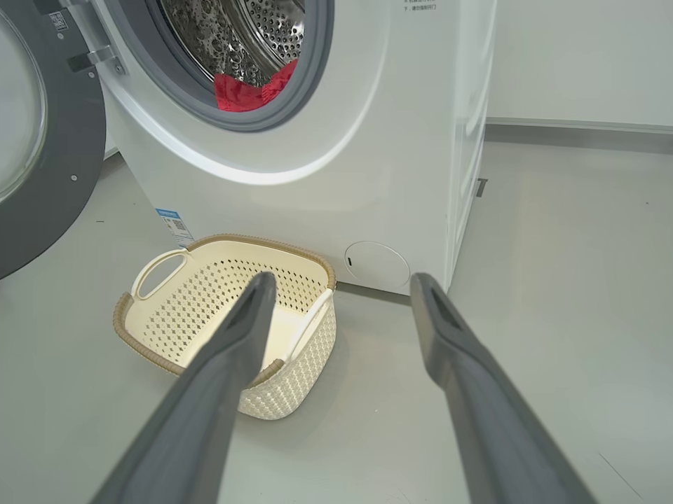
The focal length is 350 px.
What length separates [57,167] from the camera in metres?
0.425

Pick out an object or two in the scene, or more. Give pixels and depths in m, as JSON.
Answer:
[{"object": "skirting strip", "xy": [582, 126], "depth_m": 0.786}, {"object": "clothes", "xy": [245, 94], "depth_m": 0.480}, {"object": "pale wall", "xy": [617, 56], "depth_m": 0.674}]

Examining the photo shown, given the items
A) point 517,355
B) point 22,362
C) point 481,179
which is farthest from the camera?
point 481,179

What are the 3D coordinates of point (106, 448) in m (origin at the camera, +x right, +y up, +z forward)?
(-0.303, -0.260, 0.443)

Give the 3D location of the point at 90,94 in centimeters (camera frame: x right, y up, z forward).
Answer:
(-32.6, 20.9, 44.2)

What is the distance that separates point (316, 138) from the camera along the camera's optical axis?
426mm

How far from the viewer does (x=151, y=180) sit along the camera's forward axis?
607 millimetres

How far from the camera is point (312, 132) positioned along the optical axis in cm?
42.3

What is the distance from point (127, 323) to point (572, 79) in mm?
944

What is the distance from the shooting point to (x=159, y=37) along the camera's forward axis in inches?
18.34

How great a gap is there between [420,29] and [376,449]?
0.433m

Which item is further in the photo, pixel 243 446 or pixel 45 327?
pixel 45 327

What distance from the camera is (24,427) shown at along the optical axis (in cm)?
48.2

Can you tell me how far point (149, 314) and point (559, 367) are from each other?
1.815ft

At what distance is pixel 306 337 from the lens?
38.2 centimetres

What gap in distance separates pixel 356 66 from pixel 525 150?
670 mm

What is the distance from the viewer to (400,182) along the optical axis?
41.1cm

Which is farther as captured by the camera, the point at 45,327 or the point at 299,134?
the point at 45,327
